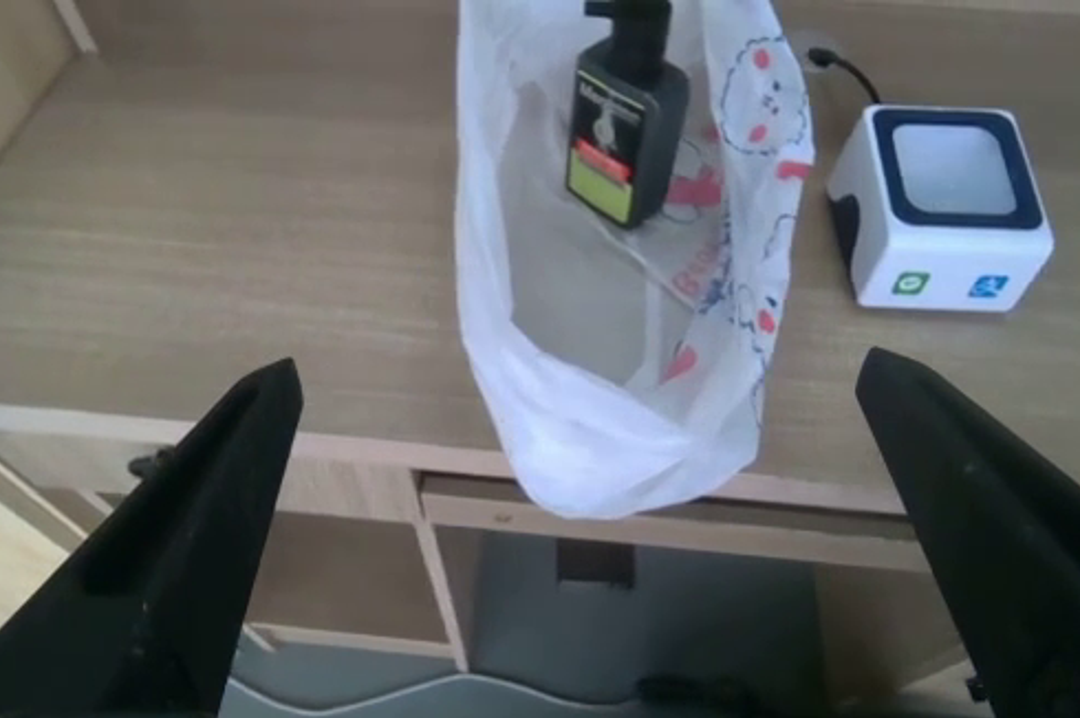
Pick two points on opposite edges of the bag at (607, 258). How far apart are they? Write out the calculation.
Physical size ≈ 15.8 cm
Edges: (457, 258), (787, 258)
Apparent size = 787 - 457 = 330 px
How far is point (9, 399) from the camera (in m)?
0.401
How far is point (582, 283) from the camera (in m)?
0.447
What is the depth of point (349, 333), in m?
0.427
